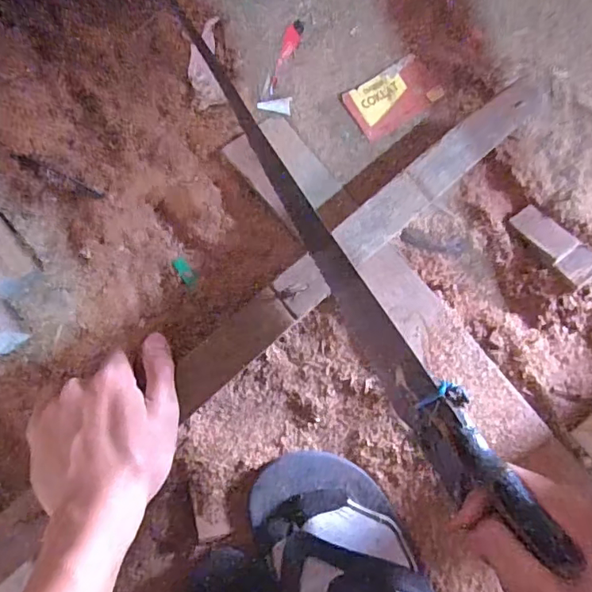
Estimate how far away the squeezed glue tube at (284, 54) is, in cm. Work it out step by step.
Opposite edges: (295, 20), (279, 114)
Real span ≈ 8.9 cm
Span in pixels = √((295 - 279)² + (114 - 20)²) = 95 px
Focal length ≈ 530 px
Distance from the camera = focal length × real span / span in pixels = 530 × 8.9 / 95 = 49.7 cm
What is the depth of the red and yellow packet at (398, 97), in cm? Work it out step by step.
Opposite edges: (354, 120), (431, 75)
Real span ≈ 8.6 cm
Span in pixels = √((431 - 354)² + (120 - 75)²) = 89 px
Distance from the camera = focal length × real span / span in pixels = 530 × 8.6 / 89 = 51.2 cm
